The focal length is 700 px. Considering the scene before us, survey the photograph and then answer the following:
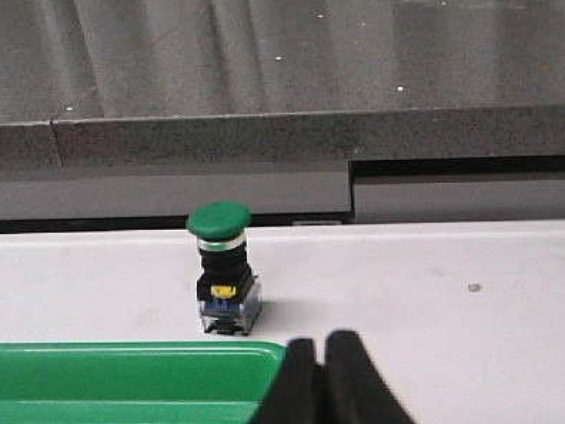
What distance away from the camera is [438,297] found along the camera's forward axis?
0.458m

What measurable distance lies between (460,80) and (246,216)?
0.232 metres

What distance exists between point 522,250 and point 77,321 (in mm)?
312

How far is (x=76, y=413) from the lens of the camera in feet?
1.294

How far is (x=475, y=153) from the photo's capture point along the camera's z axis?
0.508 metres

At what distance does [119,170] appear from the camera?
564 mm

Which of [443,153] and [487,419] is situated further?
[443,153]

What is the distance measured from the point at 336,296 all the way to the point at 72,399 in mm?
175

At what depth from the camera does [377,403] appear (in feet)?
0.293

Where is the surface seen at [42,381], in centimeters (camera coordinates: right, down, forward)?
(-13.4, 9.5, 40.5)

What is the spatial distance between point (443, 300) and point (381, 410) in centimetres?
38.2

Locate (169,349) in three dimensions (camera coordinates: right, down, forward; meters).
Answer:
(-0.062, 0.076, 0.394)

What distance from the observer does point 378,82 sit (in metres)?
0.565

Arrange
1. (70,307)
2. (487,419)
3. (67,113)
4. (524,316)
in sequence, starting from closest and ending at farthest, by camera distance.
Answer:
1. (487,419)
2. (524,316)
3. (70,307)
4. (67,113)

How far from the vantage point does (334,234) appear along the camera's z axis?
54.8 centimetres

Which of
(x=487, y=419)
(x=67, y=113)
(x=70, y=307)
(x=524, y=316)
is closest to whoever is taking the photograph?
(x=487, y=419)

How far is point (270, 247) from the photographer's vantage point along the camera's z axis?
0.540 meters

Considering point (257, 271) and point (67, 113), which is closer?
point (257, 271)

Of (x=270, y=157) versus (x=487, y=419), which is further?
(x=270, y=157)

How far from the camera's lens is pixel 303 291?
48.2 cm

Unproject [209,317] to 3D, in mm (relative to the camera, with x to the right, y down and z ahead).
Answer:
(-45, 65, 438)

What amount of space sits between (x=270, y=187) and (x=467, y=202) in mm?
156

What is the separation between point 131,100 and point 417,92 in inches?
9.04
